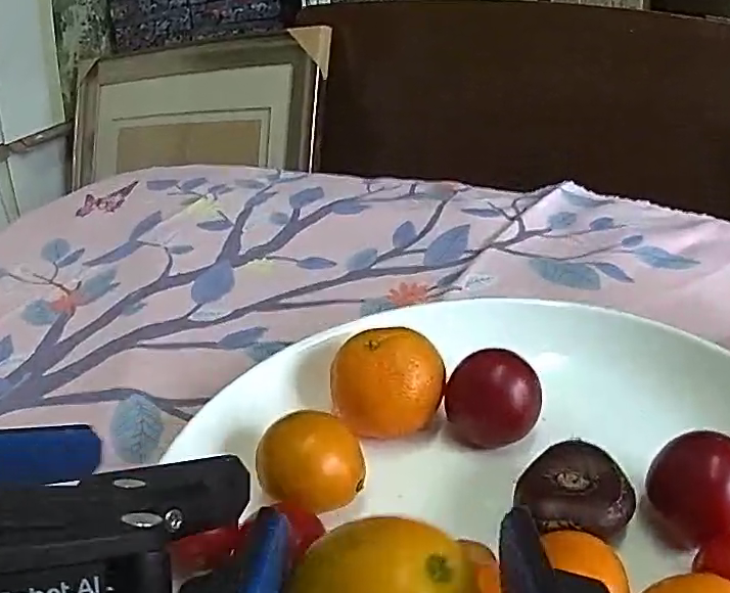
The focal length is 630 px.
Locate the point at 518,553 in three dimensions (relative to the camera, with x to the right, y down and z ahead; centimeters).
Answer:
(2.6, 4.4, 10.0)

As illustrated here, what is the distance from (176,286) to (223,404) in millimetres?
180

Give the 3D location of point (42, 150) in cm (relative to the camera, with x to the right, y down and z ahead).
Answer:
(-78.3, -37.1, 136.8)

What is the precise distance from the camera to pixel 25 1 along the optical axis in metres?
1.194

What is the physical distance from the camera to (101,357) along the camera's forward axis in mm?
335

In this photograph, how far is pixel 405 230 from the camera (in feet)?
1.452

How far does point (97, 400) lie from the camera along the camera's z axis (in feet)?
0.980

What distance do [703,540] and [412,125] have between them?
100.9 cm

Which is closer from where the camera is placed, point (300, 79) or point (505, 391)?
point (505, 391)

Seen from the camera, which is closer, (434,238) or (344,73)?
(434,238)

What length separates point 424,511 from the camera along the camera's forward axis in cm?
22.1

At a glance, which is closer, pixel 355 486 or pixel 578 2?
pixel 355 486

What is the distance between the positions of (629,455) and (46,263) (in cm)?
44.1

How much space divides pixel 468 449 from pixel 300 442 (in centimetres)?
7.6

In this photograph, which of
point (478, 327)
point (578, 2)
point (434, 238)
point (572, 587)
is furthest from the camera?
point (578, 2)

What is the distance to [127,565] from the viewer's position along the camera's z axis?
0.095 m

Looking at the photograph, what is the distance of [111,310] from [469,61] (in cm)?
83.6

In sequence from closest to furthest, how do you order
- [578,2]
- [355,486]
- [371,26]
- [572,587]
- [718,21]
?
[572,587] < [355,486] < [718,21] < [578,2] < [371,26]

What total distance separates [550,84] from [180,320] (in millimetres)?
827

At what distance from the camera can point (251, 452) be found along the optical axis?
239 mm

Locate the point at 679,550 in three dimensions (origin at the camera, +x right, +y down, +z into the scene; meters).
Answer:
(0.111, 0.088, 0.189)

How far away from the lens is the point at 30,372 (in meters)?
0.330

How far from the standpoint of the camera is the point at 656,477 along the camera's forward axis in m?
0.194
